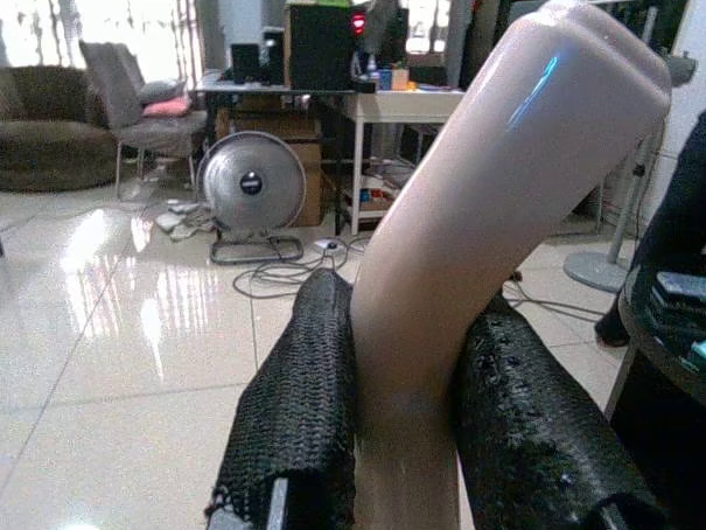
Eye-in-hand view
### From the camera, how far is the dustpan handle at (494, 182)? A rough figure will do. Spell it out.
seven centimetres

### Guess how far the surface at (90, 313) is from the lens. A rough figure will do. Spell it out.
one hundred fifty-one centimetres

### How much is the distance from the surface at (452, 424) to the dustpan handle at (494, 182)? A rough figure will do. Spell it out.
four centimetres

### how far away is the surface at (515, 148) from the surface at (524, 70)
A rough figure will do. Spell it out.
one centimetre

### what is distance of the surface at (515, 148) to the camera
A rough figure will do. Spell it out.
seven centimetres

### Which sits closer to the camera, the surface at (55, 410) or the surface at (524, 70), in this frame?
the surface at (524, 70)

